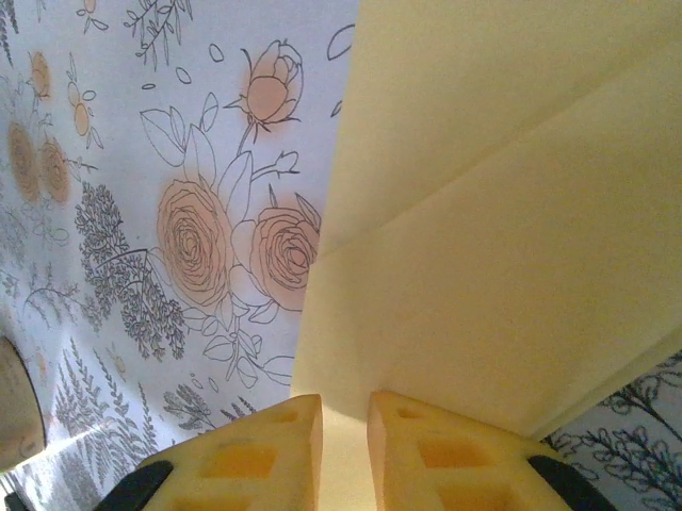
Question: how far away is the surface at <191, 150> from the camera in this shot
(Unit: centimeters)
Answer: 12 cm

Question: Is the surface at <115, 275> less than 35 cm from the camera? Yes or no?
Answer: yes

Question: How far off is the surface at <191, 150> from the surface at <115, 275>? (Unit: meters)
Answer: 0.08 m

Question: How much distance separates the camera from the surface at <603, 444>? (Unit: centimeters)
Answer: 7 cm

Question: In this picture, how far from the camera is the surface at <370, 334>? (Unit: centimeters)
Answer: 9 cm

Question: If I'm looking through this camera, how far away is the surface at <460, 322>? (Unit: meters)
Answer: 0.07 m

